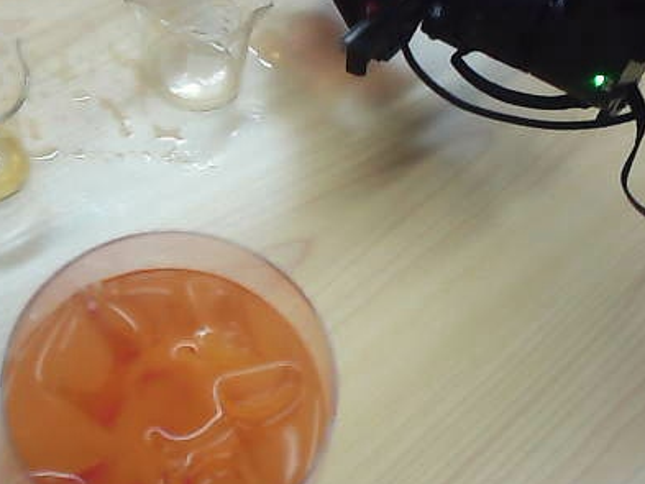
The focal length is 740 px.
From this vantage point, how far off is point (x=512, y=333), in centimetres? Looks like 40.5 centimetres.
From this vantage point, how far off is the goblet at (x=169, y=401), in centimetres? Looks like 16.5 centimetres.
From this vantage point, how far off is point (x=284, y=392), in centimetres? Looks like 17.0 centimetres.
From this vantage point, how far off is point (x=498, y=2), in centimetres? Looks like 37.4 centimetres.
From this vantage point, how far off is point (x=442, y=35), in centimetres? Looks like 41.3 centimetres.
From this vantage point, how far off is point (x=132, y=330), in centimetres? Looks like 16.8 centimetres.
